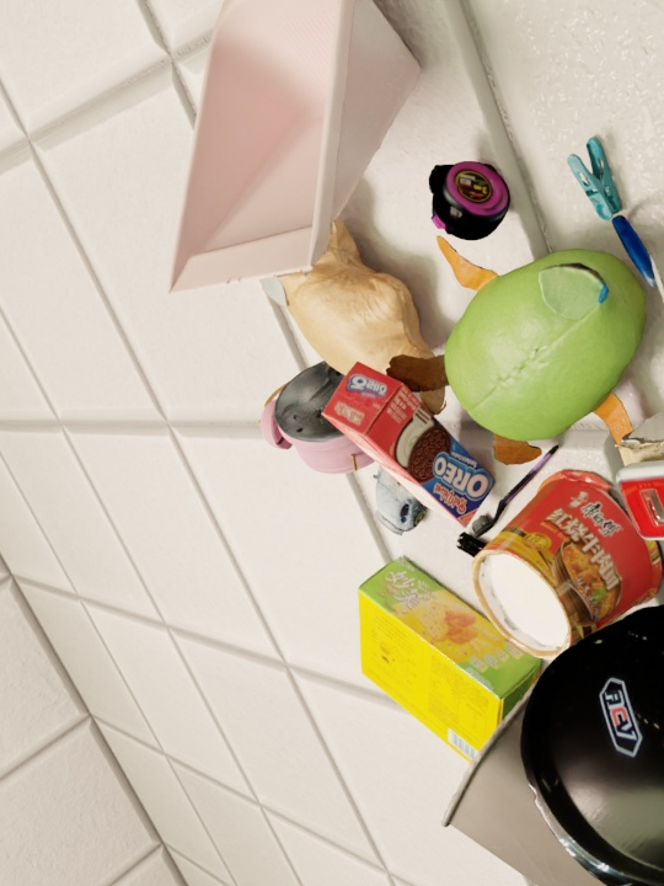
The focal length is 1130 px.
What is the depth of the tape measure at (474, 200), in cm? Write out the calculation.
Edges: (431, 200), (510, 200)
Actual size ≈ 5.9 cm
Size in the image = 510 − 431 = 79 px
Depth = focal length × actual size / size in the image = 1130 × 5.9 / 79 = 84.4 cm
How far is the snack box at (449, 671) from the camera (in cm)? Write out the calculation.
Edges: (359, 587), (513, 708)
Actual size ≈ 21.3 cm
Size in the image = √((513 − 359)² + (708 − 587)²) = 196 px
Depth = focal length × actual size / size in the image = 1130 × 21.3 / 196 = 122.8 cm
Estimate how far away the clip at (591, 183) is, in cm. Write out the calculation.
Edges: (587, 141), (620, 213)
Actual size ≈ 5.4 cm
Size in the image = √((620 − 587)² + (213 − 141)²) = 79 px
Depth = focal length × actual size / size in the image = 1130 × 5.4 / 79 = 77.2 cm
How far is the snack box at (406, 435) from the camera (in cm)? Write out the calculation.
Edges: (341, 381), (483, 503)
Actual size ≈ 16.3 cm
Size in the image = √((483 − 341)² + (503 − 381)²) = 187 px
Depth = focal length × actual size / size in the image = 1130 × 16.3 / 187 = 98.5 cm
